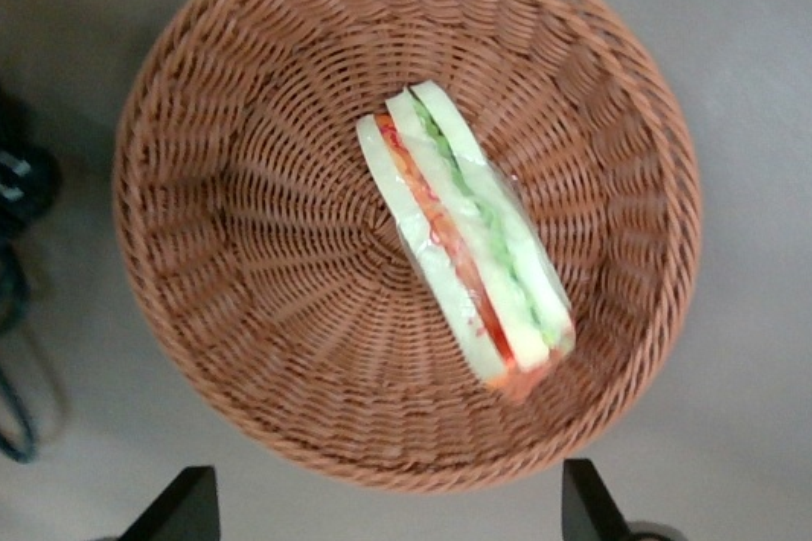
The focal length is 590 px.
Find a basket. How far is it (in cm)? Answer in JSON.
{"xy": [256, 235], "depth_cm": 34.0}
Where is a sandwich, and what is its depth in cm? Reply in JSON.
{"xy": [469, 241], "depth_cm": 24.5}
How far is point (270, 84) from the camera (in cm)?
31.0
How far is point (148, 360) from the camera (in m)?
0.39
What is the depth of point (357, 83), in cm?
30.4
